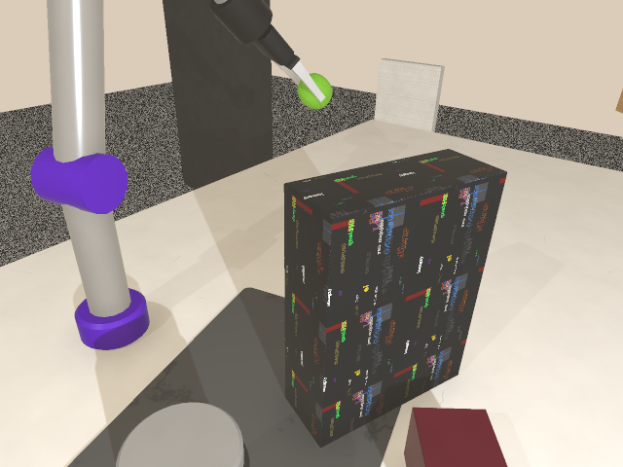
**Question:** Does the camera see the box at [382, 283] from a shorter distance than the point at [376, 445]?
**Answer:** Yes.

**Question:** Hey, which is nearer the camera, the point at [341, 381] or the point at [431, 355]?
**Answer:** The point at [341, 381].

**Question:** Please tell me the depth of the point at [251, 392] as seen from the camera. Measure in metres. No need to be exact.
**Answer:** ~0.44 m.

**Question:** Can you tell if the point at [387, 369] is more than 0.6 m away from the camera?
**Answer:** No.

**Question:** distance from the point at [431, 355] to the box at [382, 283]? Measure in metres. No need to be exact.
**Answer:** ~0.12 m.

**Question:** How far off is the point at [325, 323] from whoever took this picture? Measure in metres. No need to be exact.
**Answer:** ~0.32 m.

